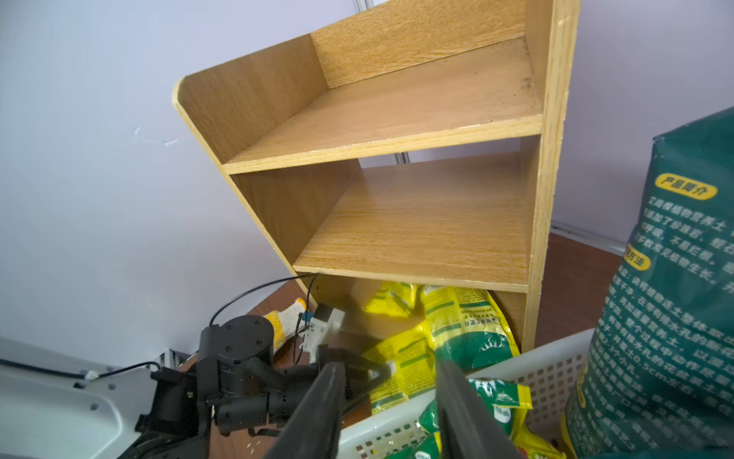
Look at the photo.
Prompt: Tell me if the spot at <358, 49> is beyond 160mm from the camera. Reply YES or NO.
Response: YES.

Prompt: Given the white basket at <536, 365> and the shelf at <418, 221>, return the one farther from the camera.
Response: shelf

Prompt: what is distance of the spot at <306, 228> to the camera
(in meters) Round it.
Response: 0.40

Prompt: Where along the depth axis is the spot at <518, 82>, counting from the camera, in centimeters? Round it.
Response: 21

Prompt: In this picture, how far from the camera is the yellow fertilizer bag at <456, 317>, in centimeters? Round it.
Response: 38

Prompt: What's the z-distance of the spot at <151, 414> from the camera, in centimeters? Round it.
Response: 23

